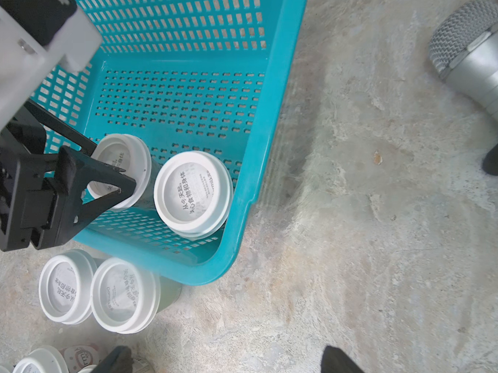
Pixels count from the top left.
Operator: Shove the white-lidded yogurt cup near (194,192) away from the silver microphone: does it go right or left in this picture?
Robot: Left
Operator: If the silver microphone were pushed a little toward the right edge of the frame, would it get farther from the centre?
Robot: Yes
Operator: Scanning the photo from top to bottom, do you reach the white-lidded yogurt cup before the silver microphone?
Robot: No
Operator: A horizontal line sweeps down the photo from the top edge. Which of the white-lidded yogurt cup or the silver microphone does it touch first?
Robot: The silver microphone
